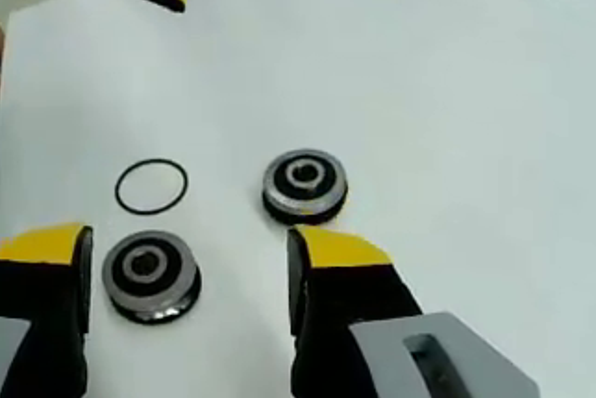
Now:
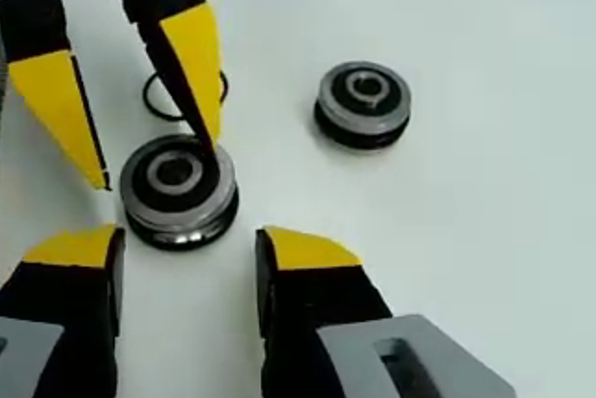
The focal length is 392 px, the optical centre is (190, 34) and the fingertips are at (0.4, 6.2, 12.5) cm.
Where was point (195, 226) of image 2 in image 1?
[167, 304]
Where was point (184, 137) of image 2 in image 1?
[150, 234]
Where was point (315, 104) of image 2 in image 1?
[262, 193]
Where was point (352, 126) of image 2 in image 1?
[295, 211]
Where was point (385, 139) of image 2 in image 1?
[328, 215]
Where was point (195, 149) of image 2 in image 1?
[160, 243]
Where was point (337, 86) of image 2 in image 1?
[279, 176]
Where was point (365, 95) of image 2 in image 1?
[303, 182]
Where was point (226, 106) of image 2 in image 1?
[186, 201]
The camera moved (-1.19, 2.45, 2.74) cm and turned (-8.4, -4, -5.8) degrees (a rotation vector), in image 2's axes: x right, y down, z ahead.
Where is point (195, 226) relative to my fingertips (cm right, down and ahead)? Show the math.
Same point in image 1: (167, 304)
Lens distortion: too large to triangulate
Depth by eye: about 11.9 cm
Right of the camera: about 0.2 cm
Down from the camera: about 6.3 cm
From the fingertips = (right, down, depth) - fingertips = (0.2, 6.3, 11.9) - (0.4, 6.2, 12.5) = (-0.2, 0.1, -0.6) cm
Between the fingers? yes
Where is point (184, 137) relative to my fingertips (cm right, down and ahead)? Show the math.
Same point in image 1: (150, 234)
Lens distortion: too large to triangulate
Depth by eye: about 14.8 cm
Right of the camera = (x - centre x) * depth / focal length = (184 - 190) * 14.8 / 392 = -0.2 cm
Down from the camera = (y - centre y) * depth / focal length = (137 - 34) * 14.8 / 392 = 3.9 cm
From the fingertips = (right, down, depth) - fingertips = (-0.2, 3.9, 14.8) - (0.4, 6.2, 12.5) = (-0.6, -2.3, 2.3) cm
Between the fingers? no
